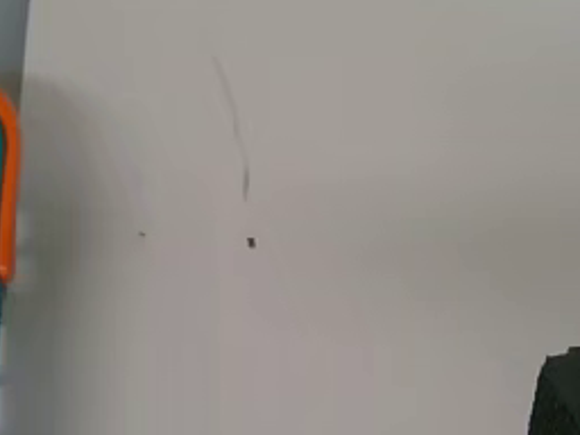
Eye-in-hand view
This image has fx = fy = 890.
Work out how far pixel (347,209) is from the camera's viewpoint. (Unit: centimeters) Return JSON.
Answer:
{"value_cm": 48.8}
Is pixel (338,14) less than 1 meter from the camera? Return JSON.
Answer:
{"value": true}
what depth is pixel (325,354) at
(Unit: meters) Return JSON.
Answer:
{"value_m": 0.445}
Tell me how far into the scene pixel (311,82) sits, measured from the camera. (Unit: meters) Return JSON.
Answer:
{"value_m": 0.529}
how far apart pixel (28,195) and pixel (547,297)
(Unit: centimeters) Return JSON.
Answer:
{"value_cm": 28.4}
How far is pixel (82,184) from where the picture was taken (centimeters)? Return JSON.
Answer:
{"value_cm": 48.6}
